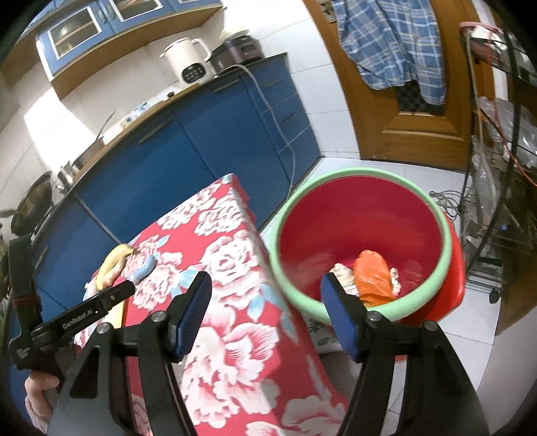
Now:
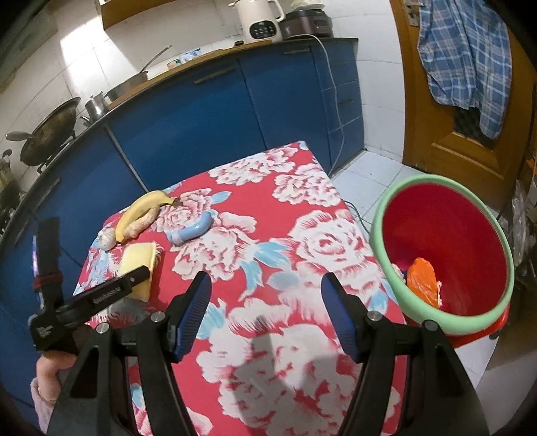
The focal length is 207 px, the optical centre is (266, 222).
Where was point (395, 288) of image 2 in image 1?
[284, 289]
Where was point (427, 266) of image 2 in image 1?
[374, 256]
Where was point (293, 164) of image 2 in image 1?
[213, 200]
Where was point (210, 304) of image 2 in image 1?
hidden
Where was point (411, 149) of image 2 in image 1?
[365, 142]
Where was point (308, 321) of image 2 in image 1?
[206, 324]
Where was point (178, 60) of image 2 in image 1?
[129, 119]
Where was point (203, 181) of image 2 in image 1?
[154, 229]
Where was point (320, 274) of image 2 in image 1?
[217, 288]
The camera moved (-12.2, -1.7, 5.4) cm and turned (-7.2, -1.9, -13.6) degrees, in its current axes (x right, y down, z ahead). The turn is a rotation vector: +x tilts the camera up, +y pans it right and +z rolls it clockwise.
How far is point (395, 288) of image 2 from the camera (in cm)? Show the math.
Match in image 1: (284, 289)
Lens distortion: too large to triangulate
Depth ≈ 17.4 cm
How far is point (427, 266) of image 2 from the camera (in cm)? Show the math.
Match in image 1: (374, 256)
Lens distortion: too large to triangulate
Depth ≈ 33.2 cm
